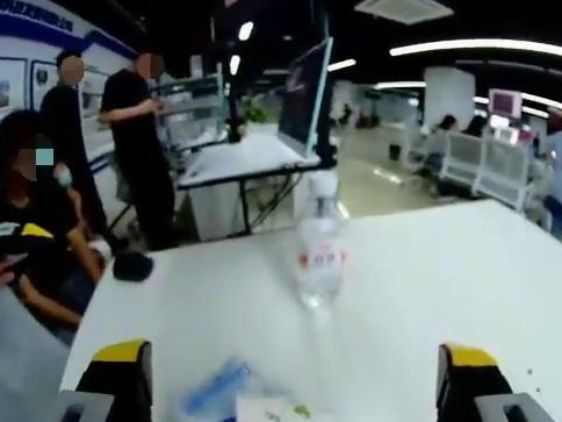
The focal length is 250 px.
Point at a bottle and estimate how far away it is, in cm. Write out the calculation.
Location: (322, 256)
Edges: (298, 240), (340, 240)
Size in pixels = 340 - 298 = 42 px
Physical size: about 4.8 cm
Depth = focal length * physical size / size in pixels = 250 * 4.8 / 42 = 28.6 cm
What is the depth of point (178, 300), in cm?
34.4
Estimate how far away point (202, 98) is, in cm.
357.3
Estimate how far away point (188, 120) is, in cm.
362.6
